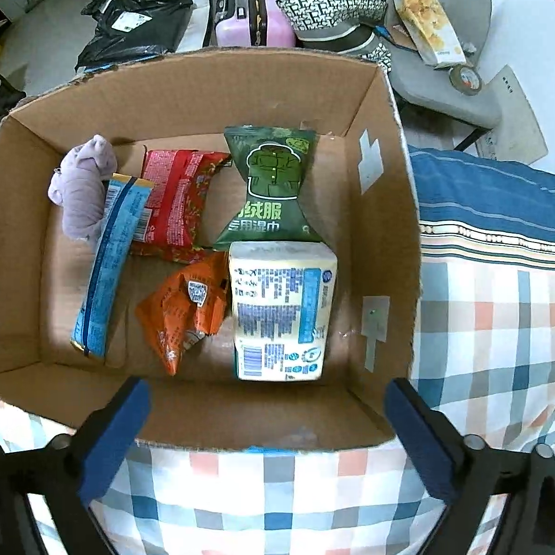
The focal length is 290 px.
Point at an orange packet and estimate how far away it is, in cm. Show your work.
Location: (184, 312)
Endpoints: (164, 280), (216, 333)
Size in the image = √((216 − 164)² + (333 − 280)²) = 74 px
Actual size ≈ 5.3 cm
Distance from the camera = focal length × actual size ÷ size in the image = 290 × 5.3 ÷ 74 = 20.8 cm
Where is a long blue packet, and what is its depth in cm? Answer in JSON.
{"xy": [109, 261], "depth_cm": 20.6}
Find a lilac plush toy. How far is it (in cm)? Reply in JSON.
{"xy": [83, 190], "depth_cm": 20.3}
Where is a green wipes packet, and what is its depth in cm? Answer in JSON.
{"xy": [271, 185], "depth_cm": 18.9}
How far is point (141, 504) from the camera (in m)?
0.23
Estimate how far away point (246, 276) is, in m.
0.16
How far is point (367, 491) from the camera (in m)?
0.23
